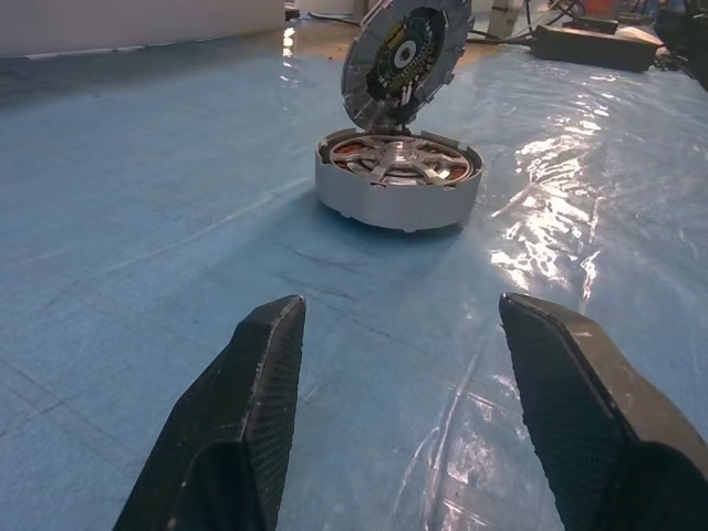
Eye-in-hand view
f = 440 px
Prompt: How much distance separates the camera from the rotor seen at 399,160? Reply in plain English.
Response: The estimated depth of the rotor seen at 399,160 from the camera is 225 mm.

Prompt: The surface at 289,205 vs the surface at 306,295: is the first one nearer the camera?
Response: No.

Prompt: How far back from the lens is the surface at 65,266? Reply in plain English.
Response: The distance from the camera to the surface at 65,266 comes out to 188 mm.

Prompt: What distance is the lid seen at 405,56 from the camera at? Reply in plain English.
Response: The lid seen at 405,56 is at a depth of 226 mm.

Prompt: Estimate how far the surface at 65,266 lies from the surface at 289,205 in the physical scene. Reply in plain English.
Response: The Euclidean distance from the surface at 289,205 to the surface at 65,266 measures 113 mm.

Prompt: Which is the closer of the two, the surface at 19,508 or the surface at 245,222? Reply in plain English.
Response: Of the surface at 19,508 and the surface at 245,222, the one in front from the camera's view is the surface at 19,508.

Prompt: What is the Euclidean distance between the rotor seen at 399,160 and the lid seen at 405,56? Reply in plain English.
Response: The direct distance between the rotor seen at 399,160 and the lid seen at 405,56 works out to 56 mm.

